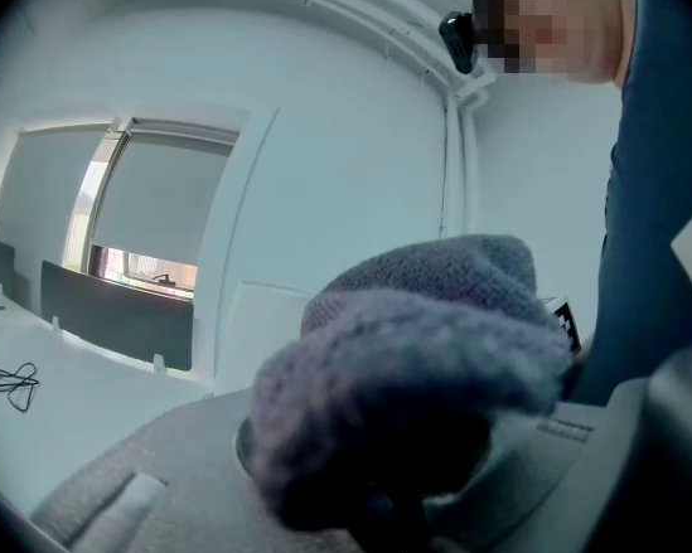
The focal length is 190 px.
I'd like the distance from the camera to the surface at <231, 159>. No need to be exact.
62 centimetres
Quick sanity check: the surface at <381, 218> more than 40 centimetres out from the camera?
yes
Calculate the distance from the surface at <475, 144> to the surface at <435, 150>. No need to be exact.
45 centimetres
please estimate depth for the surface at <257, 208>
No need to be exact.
69 centimetres
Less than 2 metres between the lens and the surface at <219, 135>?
yes
